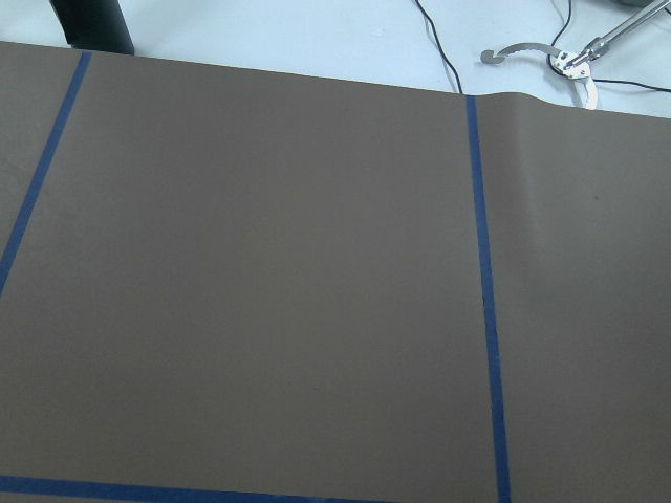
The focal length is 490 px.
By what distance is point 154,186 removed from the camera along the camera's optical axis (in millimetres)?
429

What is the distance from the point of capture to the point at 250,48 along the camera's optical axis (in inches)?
25.19

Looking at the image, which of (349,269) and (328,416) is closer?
(328,416)

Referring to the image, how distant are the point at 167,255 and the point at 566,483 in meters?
0.355

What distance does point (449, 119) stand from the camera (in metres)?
0.494

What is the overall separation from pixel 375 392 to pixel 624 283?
0.815 ft

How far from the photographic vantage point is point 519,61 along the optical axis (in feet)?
2.234

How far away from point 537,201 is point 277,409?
0.304m

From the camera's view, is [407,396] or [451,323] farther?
[451,323]

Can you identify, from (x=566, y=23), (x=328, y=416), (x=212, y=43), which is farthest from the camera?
(x=566, y=23)

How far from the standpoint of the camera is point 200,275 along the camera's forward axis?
0.399 metres

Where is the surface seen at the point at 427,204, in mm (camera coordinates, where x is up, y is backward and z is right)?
(46, -449, 84)

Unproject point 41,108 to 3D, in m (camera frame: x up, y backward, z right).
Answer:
(0.136, -0.451, -0.273)

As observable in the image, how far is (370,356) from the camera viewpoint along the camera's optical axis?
385mm

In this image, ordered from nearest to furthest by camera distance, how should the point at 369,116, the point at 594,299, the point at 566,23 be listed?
the point at 594,299
the point at 369,116
the point at 566,23

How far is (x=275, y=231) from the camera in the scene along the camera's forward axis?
0.422 metres

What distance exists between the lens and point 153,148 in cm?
44.5

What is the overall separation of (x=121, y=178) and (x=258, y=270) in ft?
0.493

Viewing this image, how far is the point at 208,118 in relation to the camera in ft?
1.525

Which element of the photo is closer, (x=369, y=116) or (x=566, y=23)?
(x=369, y=116)

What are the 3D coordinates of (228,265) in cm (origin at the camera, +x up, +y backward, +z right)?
(-0.9, -40.5, -9.0)

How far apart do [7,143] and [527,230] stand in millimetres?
476

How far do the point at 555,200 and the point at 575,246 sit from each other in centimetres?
4.9
